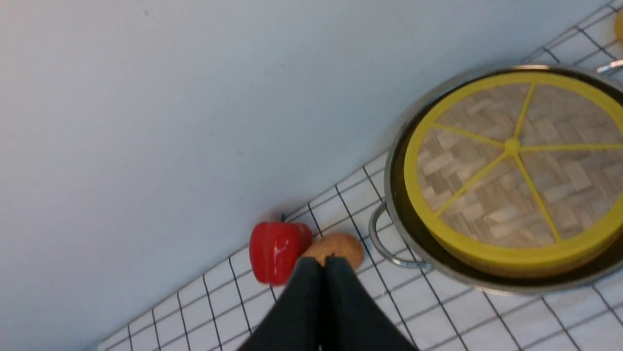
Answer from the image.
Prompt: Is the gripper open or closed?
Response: It looks closed, though it's dark and only partly in view.

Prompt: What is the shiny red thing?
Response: It looks like a red bell pepper.

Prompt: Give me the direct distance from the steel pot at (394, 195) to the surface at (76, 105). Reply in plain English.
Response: Measured in 3D, the distance from the steel pot at (394, 195) to the surface at (76, 105) is 33.2 centimeters.

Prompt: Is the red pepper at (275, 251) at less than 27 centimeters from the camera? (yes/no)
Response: No.

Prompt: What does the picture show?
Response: A metal pot holding a round woven lid or basket with a yellow rim sits on a white tiled surface, near a red pepper-like object and a brown potato-like object, with a dark gripper at the bottom edge.

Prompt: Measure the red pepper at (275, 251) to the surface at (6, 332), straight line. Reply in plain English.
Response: The distance from the red pepper at (275, 251) to the surface at (6, 332) is 38.6 centimeters.

